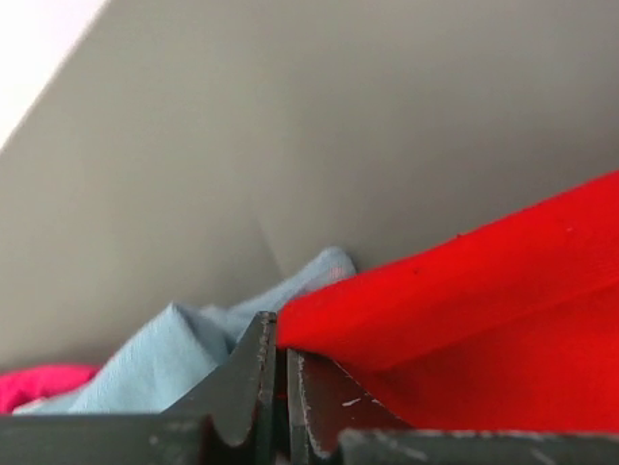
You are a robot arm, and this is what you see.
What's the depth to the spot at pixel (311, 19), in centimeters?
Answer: Somewhere near 14.4 centimeters.
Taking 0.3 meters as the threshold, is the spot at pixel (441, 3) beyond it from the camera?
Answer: no
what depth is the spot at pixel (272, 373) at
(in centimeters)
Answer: Roughly 9.7 centimeters.
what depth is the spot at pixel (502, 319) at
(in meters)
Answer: Its depth is about 0.111 meters.
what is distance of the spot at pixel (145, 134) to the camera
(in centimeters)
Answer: Around 19.3 centimeters.
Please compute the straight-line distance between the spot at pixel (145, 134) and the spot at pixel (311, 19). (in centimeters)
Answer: I get 8.0 centimeters.
